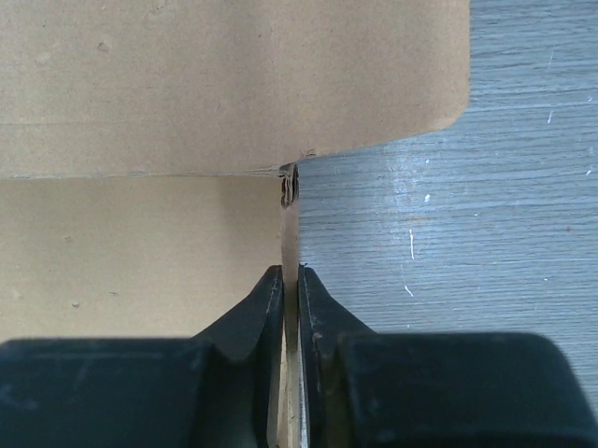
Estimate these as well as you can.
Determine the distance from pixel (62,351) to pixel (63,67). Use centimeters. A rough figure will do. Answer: 16 centimeters
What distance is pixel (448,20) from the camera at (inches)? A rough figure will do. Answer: 6 inches
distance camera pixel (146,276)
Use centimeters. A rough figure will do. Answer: 19 centimeters
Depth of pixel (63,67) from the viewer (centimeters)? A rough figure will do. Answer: 15 centimeters
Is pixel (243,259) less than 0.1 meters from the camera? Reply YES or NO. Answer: NO
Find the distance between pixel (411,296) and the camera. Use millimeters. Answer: 195 millimeters
